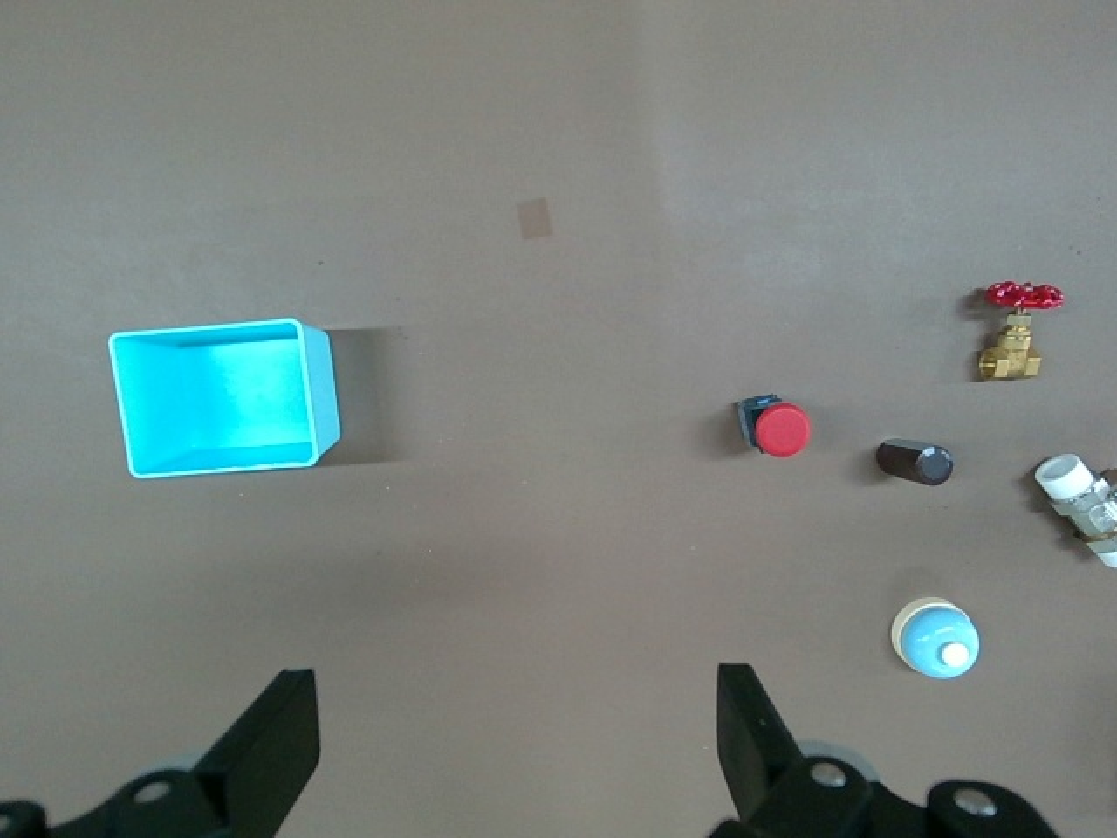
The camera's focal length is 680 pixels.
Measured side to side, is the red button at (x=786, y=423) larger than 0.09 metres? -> no
